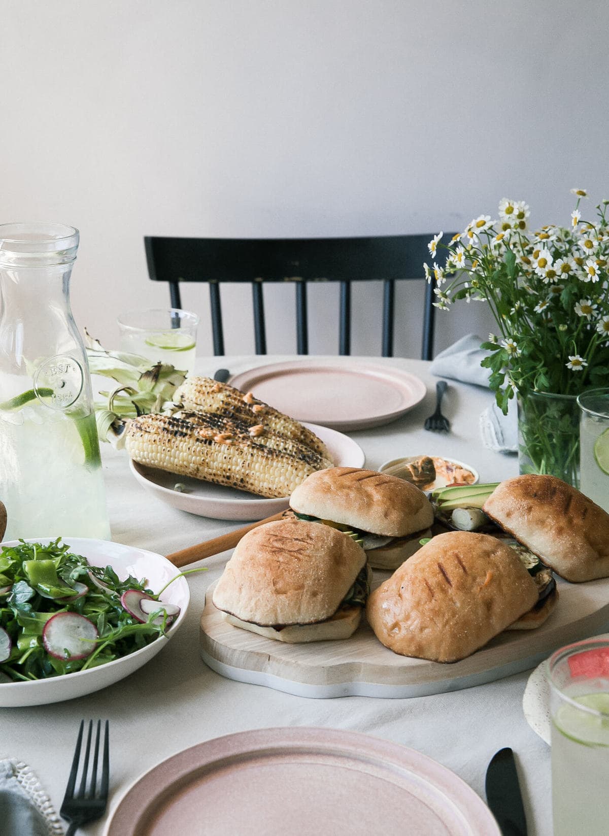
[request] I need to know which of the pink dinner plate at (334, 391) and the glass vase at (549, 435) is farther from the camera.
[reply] pink dinner plate
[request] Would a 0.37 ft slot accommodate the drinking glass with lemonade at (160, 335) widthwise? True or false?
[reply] True.
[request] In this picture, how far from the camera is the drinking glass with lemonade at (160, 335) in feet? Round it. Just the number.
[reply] 5
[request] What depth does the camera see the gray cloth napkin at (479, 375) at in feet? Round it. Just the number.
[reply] 5
